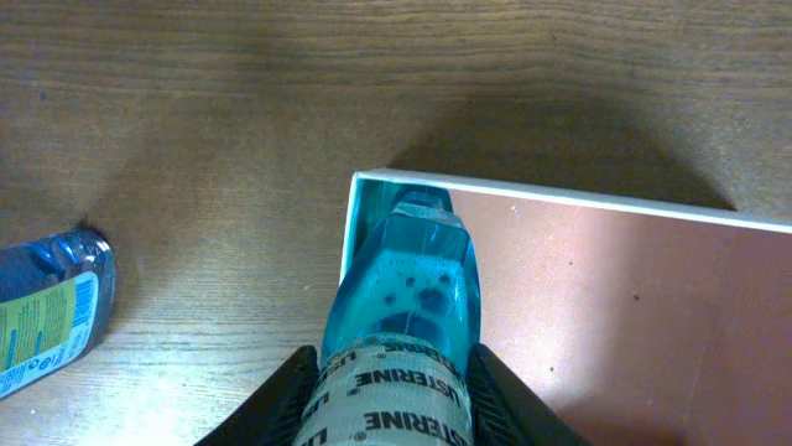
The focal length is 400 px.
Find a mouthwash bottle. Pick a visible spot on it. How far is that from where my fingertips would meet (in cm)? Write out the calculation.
Where the fingertips would meet: pixel (392, 366), depth: about 9.5 cm
Mouthwash bottle: pixel (389, 400), depth: about 7.0 cm
Ahead = object depth - fingertip depth = 7.0 - 9.5 = -2.5 cm
Right of the fingertips: about 0.0 cm
Down from the fingertips: about -0.3 cm
Distance = sqrt(ahead^2 + right^2 + down^2) = sqrt((-2.5)^2 + 0.0^2 + (-0.3)^2) = 2.5 cm
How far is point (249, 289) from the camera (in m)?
0.242
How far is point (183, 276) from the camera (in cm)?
24.5
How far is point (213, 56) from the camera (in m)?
0.224
